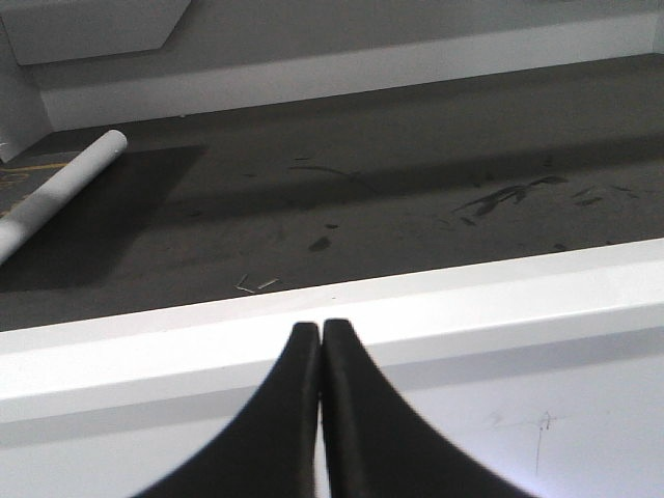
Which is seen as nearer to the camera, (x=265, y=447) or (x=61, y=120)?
(x=265, y=447)

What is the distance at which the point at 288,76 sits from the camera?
3.260 feet

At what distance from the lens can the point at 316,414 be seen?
0.284 ft

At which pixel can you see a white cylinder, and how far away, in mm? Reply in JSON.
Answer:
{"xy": [52, 202], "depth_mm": 555}

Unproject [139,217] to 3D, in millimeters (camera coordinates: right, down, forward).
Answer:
(-194, -11, 554)

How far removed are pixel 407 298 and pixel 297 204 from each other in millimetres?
233

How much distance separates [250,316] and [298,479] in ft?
0.913

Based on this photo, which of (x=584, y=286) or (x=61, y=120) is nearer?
(x=584, y=286)

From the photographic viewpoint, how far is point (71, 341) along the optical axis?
33.5 cm

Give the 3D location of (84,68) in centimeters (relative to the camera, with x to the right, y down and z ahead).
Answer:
(-43.2, -29.2, 94.9)

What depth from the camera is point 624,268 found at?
1.103ft

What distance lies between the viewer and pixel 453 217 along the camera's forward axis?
1.550 feet

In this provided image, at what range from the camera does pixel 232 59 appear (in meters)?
0.968

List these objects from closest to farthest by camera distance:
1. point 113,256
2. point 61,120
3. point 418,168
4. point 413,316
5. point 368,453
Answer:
point 368,453 < point 413,316 < point 113,256 < point 418,168 < point 61,120

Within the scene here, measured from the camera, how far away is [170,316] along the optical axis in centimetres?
34.5

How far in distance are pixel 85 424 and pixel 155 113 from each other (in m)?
0.781

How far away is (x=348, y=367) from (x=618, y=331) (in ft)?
0.966

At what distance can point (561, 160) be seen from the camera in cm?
56.9
